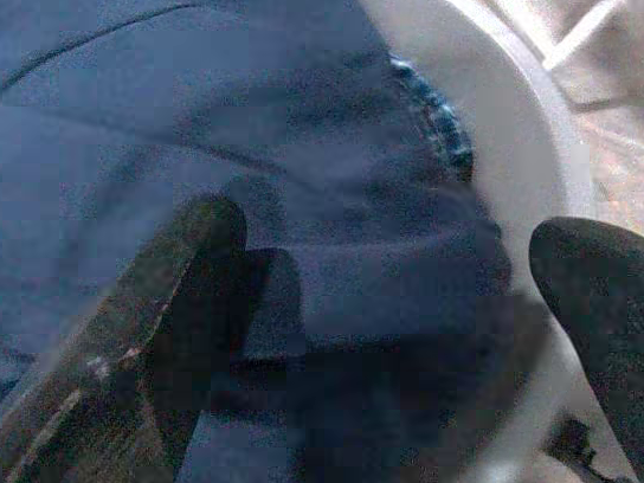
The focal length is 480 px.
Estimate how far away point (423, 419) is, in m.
0.117
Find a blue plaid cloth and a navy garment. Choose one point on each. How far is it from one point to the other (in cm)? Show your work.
Blue plaid cloth: at (439, 124), depth ≈ 30.7 cm
Navy garment: at (174, 58), depth ≈ 14.9 cm
Difference across the image ≈ 10.8 cm
Depth difference = 30.7 - 14.9 = 15.8 cm
Distance = √(difference across the image² + depth difference²) = √(10.8² + 15.8²) = 19.1 cm
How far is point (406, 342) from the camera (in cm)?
10.9
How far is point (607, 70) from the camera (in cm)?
104.4
